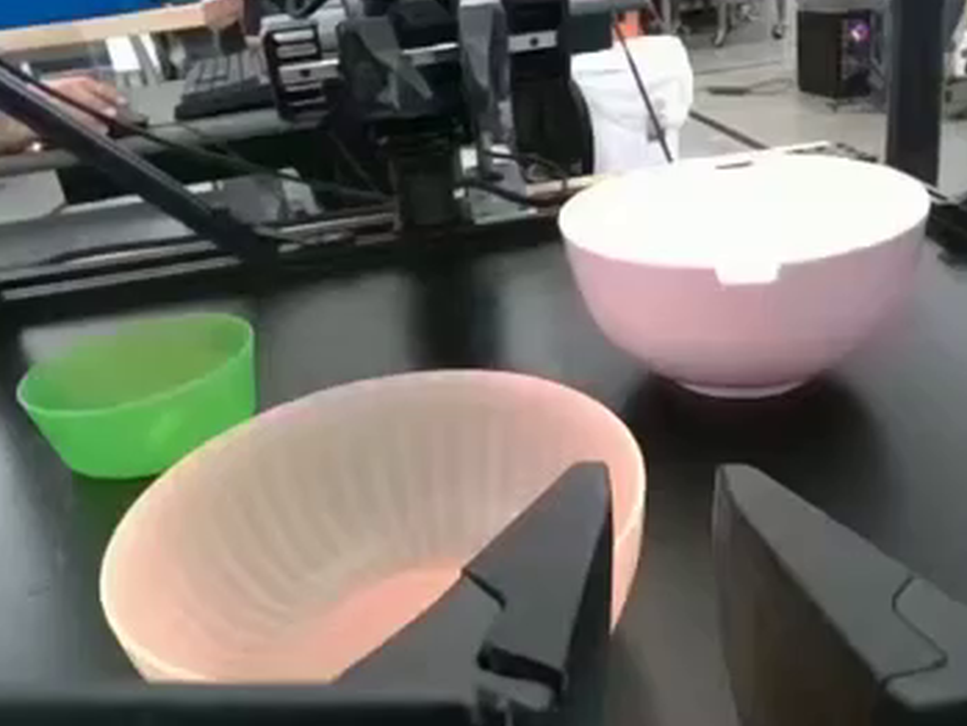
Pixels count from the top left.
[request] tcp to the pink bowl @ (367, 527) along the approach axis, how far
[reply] About 22.2 centimeters.
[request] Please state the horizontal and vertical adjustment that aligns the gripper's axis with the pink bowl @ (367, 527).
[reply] Move the gripper 9.1 centimeters to the left and 14.1 centimeters down.
